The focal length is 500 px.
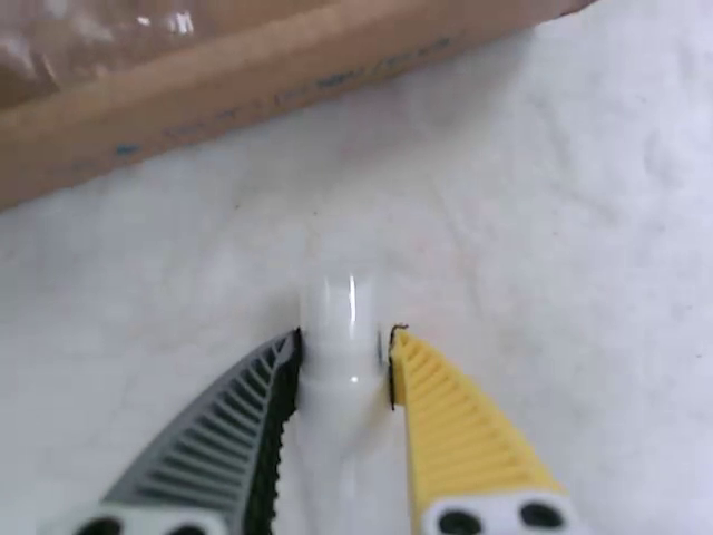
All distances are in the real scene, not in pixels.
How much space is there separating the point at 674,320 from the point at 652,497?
0.181 ft

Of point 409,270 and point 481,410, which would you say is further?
point 409,270

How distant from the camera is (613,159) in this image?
14.9 cm

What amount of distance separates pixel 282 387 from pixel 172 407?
4.5cm

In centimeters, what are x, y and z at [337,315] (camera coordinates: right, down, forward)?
(-0.5, 1.1, 11.5)

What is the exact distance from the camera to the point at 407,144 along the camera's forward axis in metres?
0.141

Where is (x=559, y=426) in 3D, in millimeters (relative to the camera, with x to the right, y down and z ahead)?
(60, 47, 150)

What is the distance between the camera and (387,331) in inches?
5.62

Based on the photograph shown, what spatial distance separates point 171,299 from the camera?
135 mm

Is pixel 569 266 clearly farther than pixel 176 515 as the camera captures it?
Yes

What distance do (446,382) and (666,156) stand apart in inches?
4.15

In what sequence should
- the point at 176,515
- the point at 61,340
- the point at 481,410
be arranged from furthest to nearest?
1. the point at 61,340
2. the point at 481,410
3. the point at 176,515

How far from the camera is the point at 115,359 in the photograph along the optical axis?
0.134 metres

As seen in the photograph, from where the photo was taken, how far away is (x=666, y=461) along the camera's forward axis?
0.510ft

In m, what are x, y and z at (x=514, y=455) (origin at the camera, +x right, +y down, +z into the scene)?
(0.026, 0.030, 0.082)

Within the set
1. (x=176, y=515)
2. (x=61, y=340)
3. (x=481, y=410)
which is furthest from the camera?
(x=61, y=340)

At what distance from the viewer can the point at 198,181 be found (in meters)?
0.135

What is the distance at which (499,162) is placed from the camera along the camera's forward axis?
14.5cm

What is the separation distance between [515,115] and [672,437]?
4.31 inches

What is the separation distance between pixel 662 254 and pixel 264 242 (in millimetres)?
118

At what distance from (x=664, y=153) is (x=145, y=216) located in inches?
5.92

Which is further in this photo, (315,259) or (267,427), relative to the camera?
(315,259)

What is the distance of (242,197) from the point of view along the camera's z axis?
13.6cm
